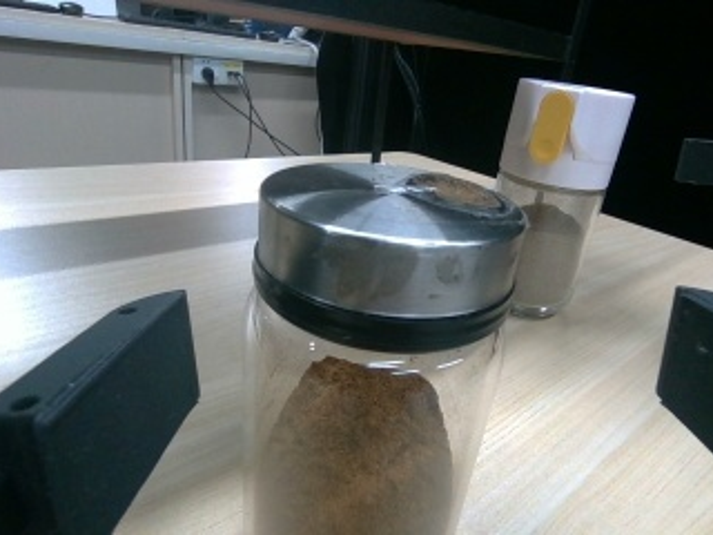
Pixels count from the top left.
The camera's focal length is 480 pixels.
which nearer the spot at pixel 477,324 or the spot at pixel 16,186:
The spot at pixel 477,324
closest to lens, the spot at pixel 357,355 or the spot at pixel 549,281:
The spot at pixel 357,355
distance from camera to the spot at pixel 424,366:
4 inches
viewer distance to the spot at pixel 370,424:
4 inches
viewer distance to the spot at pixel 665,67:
37 inches
